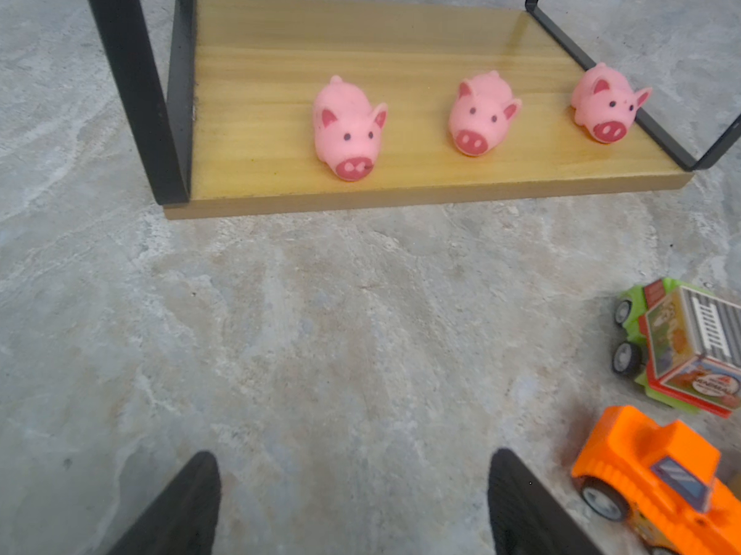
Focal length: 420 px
**Question:** Guess how far the orange car @ [645, 469] is from the lens.
**Answer:** 12.2 centimetres

**Question:** Guess how far the small pink pig @ [349, 125] is from the lens.
**Answer:** 18.4 centimetres

**Question:** Let me know whether the small pink pig @ [349, 125] exceeds 1.6 centimetres in width. Yes or no?
**Answer:** yes

